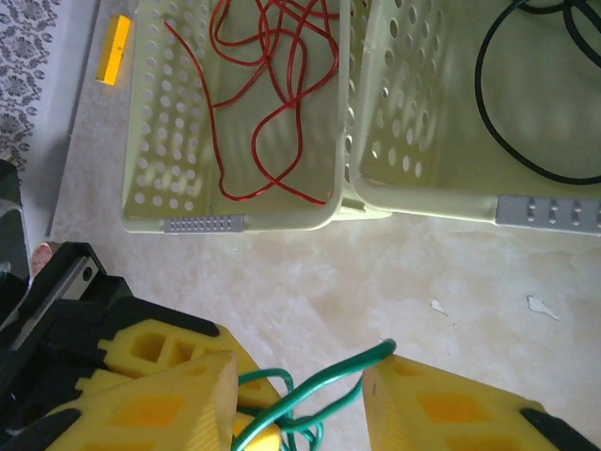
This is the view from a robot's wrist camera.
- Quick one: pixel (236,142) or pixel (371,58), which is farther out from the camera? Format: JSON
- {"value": "pixel (236,142)"}
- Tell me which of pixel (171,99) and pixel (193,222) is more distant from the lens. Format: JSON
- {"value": "pixel (171,99)"}
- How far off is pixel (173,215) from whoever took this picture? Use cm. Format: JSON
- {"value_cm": 33.5}
